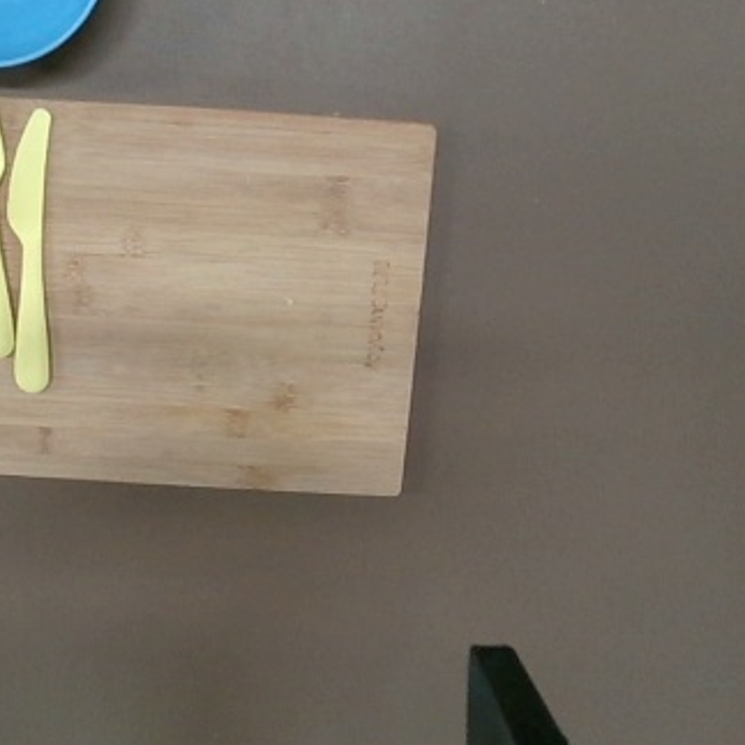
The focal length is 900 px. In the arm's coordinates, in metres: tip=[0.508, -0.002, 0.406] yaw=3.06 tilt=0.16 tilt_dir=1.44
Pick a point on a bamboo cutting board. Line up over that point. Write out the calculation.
Bamboo cutting board: pixel (238, 250)
Where the gripper would land: (250, 267)
Gap right in the image ≈ -0.007 m
Gap up in the image ≈ 0.010 m
Image right, in the arm's axes = (cos(yaw), sin(yaw)) = (cos(3.06), sin(3.06)) = (-0.997, 0.082)
Image up, in the arm's axes = (-sin(yaw), cos(yaw)) = (-0.082, -0.997)
Move = gap right × image right + gap up × image up = -0.007 × (-0.997, 0.082) + 0.010 × (-0.082, -0.997) = (0.006, -0.011) m
Goal = tip + move = (0.508, -0.002) + (0.006, -0.011) = (0.514, -0.013) m
Length of the move = √(0.006² + (-0.011)²) = 0.013 m
Lined up to begin with (within 0.02 m)? 0.013 < 0.02, so yes
